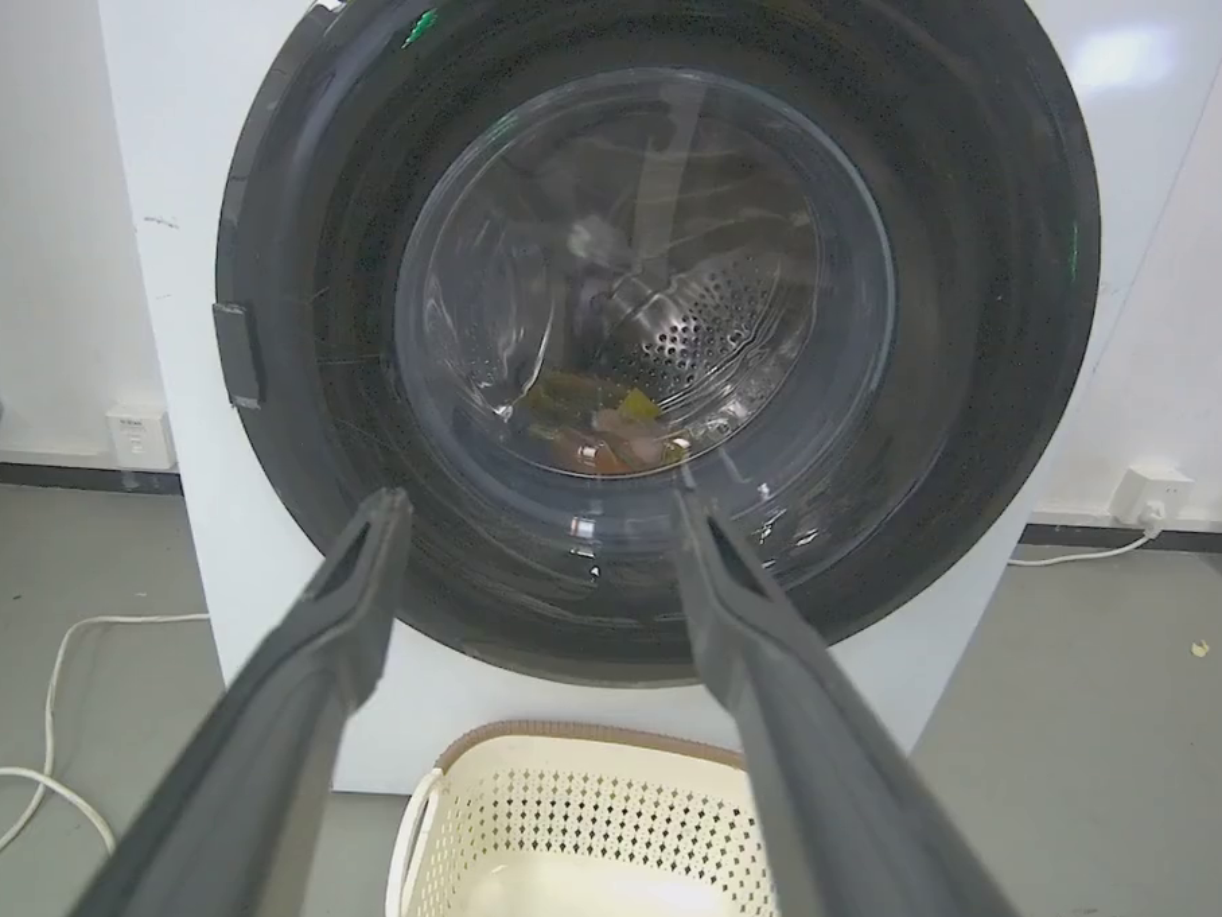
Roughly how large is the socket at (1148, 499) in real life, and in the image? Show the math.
True size ≈ 11.4 cm
Endpoints: (1136, 525), (1167, 463)
Size in the image = √((1167 − 1136)² + (525 − 463)²) = 69 px
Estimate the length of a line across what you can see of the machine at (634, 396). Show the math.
True size ≈ 55.0 cm
Endpoints: (168, 396), (1075, 396)
Size in the image = 1075 − 168 = 907 px
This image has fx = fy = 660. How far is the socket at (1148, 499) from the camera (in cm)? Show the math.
Depth = focal length × true size / size in the image = 660 × 11.4 / 69 = 109.0 cm
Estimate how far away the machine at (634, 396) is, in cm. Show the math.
Depth = focal length × true size / size in the image = 660 × 55.0 / 907 = 40.0 cm
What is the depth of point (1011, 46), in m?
0.293
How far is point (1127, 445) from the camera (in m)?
1.035
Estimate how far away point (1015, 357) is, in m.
0.369
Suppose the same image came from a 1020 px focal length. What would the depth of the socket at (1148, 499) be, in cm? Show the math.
Depth = focal length × true size / size in the image = 1020 × 11.4 / 69 = 168.5 cm
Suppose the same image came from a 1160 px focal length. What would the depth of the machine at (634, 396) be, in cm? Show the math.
Depth = focal length × true size / size in the image = 1160 × 55.0 / 907 = 70.3 cm
